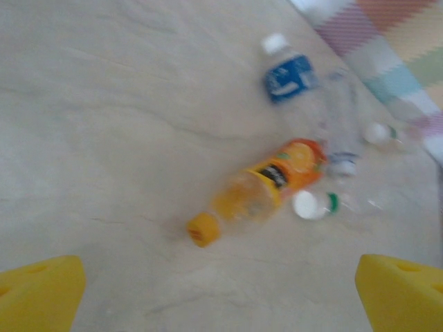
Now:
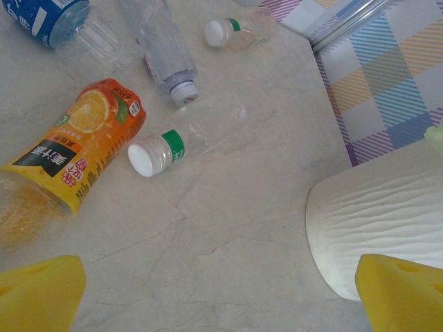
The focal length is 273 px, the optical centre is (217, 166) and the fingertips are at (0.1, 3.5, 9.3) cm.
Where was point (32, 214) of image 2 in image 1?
[251, 207]
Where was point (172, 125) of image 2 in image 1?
[332, 189]
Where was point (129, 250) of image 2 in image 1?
[269, 264]
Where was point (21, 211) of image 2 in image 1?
[245, 202]
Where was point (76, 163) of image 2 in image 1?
[287, 189]
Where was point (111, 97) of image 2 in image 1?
[316, 154]
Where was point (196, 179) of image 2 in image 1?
[324, 237]
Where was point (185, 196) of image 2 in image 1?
[313, 247]
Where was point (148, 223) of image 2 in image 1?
[286, 252]
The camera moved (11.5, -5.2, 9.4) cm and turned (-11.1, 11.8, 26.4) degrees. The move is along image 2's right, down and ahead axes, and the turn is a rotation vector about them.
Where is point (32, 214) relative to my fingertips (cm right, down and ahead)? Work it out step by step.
Match in image 1: (251, 207)
Lens distortion: small
Corrected for the turn = (251, 207) rotated by (11.1, -11.8, -26.4) degrees = (199, 149)
Shift in x = 199 - 32 = 167 px
Pixels from centre = 199 - 217 = -18 px
Depth = (focal length * move right - pixels from centre * move ahead) / shift = (273 * 11.5 - (-18) * 9.4) / 167 = (3139.5 - (-169.2)) / 167 = 3308.7 / 167 = 19.8 cm
Right of the camera ~ -13.7 cm
Down from the camera ~ 3.5 cm
Offset = (right, down, depth) - fingertips = (-13.7, 3.5, 19.8) - (0.1, 3.5, 9.3) = (-13.8, 0.0, 10.5) cm
Between the fingers? no
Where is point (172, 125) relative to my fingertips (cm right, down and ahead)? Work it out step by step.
Match in image 1: (332, 189)
Lens distortion: small
Corrected for the turn = (332, 189) rotated by (11.1, -11.8, -26.4) degrees = (260, 99)
Shift in x = 260 - 172 = 88 px
Pixels from centre = 260 - 217 = 43 px
Depth = (focal length * move right - pixels from centre * move ahead) / shift = (273 * 11.5 - 43 * 9.4) / 88 = (3139.5 - 404.2) / 88 = 2735.3 / 88 = 31.1 cm
Right of the camera = (x - centre x) * depth / focal length = (172 - 217) * 31.1 / 273 = -5.1 cm
Down from the camera = (y - centre y) * depth / focal length = (125 - 166) * 31.1 / 273 = -4.7 cm
Offset = (right, down, depth) - fingertips = (-5.1, -4.7, 31.1) - (0.1, 3.5, 9.3) = (-5.2, -8.2, 21.8) cm
Between the fingers? no
